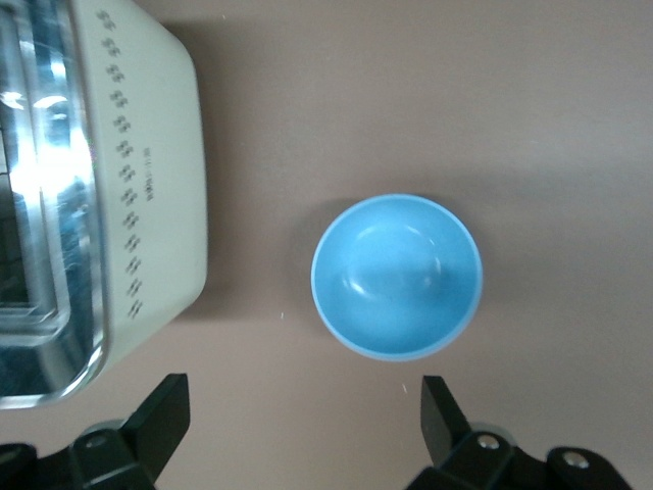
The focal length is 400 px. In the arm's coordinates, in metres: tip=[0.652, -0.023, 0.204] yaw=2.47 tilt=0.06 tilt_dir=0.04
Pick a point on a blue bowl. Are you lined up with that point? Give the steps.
Blue bowl: at (398, 270)
Going straight down, the gripper lands at: (327, 298)
Error right in the image ≈ 0.063 m
Error up in the image ≈ 0.018 m
Image right, in the arm's axes = (cos(yaw), sin(yaw)) = (cos(2.47), sin(2.47)) = (-0.783, 0.622)
Image up, in the arm's axes = (-sin(yaw), cos(yaw)) = (-0.622, -0.783)
Move = error right * image right + error up * image up = 0.063 * (-0.783, 0.622) + 0.018 * (-0.622, -0.783) = (-0.061, 0.025) m
New position = tip + move = (0.652, -0.023) + (-0.061, 0.025) = (0.591, 0.002) m
Length of the move = sqrt((-0.061)^2 + 0.025^2) = 0.066 m
Lined up (within 0.02 m)? 0.066 >= 0.02, so no
